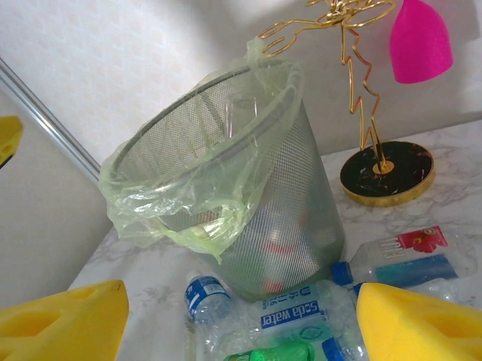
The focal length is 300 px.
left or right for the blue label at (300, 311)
right
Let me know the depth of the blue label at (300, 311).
approx. 36.0 centimetres
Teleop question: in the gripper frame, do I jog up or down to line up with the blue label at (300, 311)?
down
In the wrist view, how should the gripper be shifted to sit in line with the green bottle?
right by 5.9 centimetres and down by 24.3 centimetres
